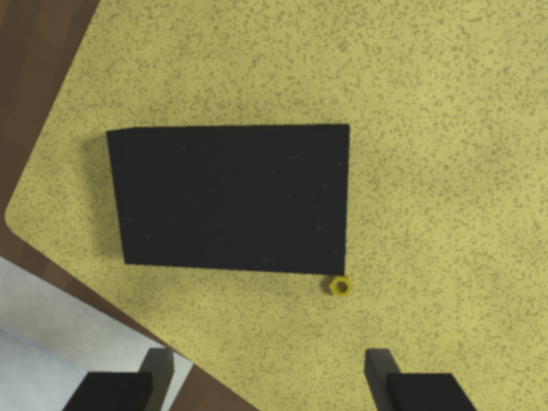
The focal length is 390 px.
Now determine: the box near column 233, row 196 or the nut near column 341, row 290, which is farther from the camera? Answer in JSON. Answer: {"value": "nut"}
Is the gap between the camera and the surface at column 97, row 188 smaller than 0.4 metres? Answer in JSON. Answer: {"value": true}
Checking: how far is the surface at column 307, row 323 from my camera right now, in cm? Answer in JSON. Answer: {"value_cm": 26.4}
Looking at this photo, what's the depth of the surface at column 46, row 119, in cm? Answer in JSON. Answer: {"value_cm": 25.7}
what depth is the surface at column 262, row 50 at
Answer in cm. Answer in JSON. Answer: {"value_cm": 22.3}
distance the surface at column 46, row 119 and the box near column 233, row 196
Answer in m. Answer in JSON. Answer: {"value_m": 0.146}
